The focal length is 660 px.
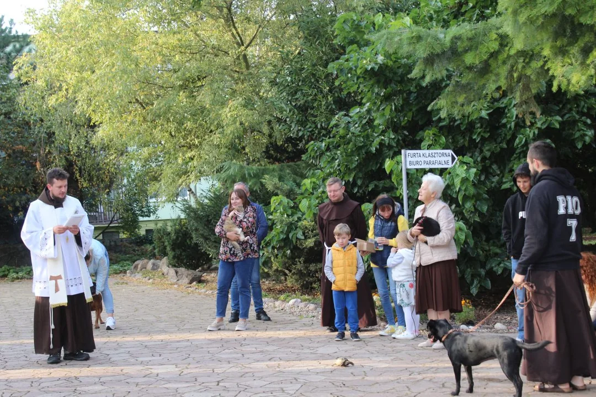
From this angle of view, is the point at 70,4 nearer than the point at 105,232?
Yes

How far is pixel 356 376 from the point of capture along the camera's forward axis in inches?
241

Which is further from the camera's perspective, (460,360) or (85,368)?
(85,368)

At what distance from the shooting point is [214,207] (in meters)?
15.1

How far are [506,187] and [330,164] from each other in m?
3.07

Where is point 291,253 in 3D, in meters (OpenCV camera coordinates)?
(-0.12, 0.96, 11.45)

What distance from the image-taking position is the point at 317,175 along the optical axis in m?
11.5

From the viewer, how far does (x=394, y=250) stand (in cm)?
800

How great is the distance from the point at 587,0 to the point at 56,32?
19713mm

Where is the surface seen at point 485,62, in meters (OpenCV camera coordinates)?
(1.66, -1.21, 5.82)

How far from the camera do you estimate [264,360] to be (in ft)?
22.8

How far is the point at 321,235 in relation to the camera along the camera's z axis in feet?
28.5

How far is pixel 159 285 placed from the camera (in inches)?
635

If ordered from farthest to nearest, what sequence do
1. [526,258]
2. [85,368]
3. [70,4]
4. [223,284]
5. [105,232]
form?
[105,232], [70,4], [223,284], [85,368], [526,258]

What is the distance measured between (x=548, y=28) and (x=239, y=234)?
5223mm

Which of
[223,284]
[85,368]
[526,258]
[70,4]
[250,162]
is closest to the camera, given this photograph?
[526,258]

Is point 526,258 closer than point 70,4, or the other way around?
point 526,258

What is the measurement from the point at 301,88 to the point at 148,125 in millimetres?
7577

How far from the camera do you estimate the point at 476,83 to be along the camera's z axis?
20.0 ft

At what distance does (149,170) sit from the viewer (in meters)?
22.0

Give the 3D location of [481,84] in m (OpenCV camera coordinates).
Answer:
(1.68, -1.05, 6.04)

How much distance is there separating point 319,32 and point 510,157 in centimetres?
543

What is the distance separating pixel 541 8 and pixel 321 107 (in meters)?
8.27
